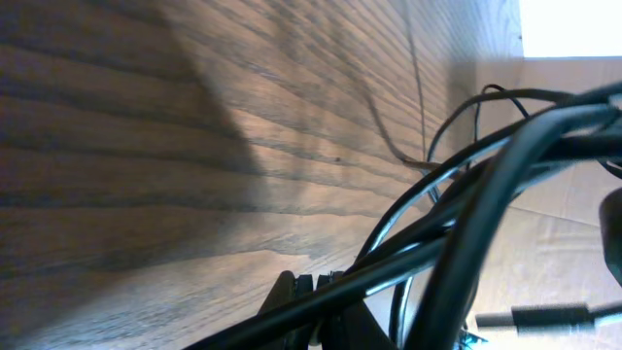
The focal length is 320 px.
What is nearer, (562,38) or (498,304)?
(562,38)

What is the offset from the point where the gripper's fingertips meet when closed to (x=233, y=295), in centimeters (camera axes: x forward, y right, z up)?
(1.9, -2.8, -1.0)

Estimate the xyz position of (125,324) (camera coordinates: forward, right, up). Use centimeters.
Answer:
(8.3, -5.0, -3.9)

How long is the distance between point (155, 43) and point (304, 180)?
7.8 cm

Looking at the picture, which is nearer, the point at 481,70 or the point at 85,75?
the point at 85,75

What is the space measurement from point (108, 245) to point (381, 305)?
21.8 cm

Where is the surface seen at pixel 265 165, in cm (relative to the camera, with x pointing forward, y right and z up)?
(11.5, -1.7, 0.4)

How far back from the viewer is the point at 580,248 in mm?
792

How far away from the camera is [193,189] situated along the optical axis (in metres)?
0.092

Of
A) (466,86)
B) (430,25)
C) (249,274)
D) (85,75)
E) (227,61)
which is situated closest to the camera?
(85,75)

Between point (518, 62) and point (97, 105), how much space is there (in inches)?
36.96

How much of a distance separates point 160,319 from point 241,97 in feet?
0.231

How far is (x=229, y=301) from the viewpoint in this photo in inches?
4.47

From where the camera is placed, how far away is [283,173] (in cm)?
12.4

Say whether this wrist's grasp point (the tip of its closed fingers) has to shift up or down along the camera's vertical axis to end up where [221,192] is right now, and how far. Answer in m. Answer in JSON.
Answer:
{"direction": "up", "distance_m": 0.028}

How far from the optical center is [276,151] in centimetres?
11.8

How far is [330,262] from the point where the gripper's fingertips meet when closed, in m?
0.079

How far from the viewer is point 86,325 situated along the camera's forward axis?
2.95 inches

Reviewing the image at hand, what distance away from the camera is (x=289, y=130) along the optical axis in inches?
4.79

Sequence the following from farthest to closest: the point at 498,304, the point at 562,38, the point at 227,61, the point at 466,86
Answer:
the point at 498,304
the point at 562,38
the point at 466,86
the point at 227,61

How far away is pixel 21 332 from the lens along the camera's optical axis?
0.065m

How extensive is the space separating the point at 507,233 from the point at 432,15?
33.83 inches

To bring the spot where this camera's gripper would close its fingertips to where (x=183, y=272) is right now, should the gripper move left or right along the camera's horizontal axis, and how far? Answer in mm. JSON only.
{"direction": "left", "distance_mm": 38}

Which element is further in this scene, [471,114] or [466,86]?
[471,114]

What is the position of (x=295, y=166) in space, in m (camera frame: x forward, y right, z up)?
(0.130, -0.007, 0.004)

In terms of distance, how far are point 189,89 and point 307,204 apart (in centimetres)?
7.5

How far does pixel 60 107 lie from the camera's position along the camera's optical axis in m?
0.062
